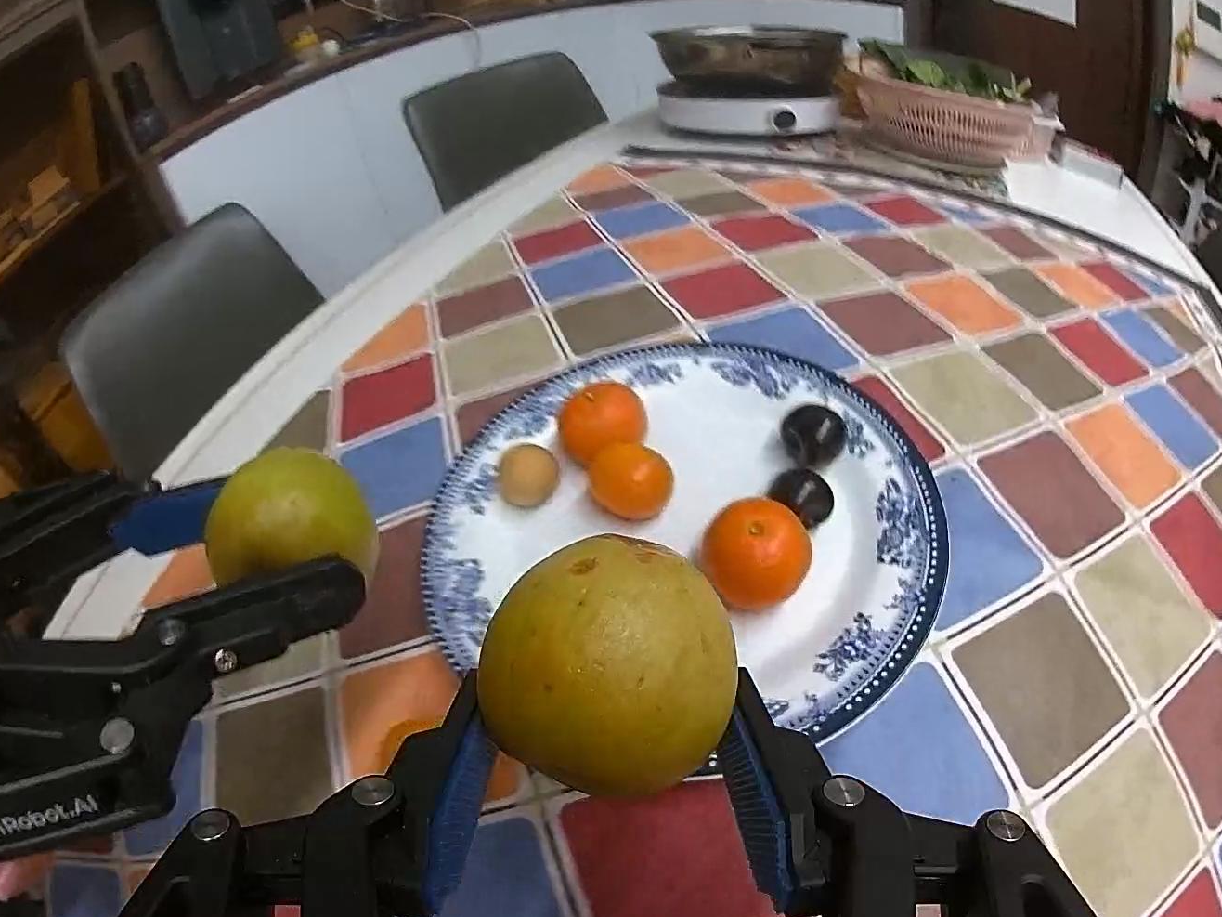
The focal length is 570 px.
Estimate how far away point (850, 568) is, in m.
0.209
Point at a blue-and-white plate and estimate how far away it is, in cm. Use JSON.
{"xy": [832, 649], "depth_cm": 18.5}
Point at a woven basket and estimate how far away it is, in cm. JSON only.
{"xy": [941, 125], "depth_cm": 42.0}
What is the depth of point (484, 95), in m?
0.698
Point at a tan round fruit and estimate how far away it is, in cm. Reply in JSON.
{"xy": [610, 653], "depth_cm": 8.6}
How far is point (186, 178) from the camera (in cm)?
59.5
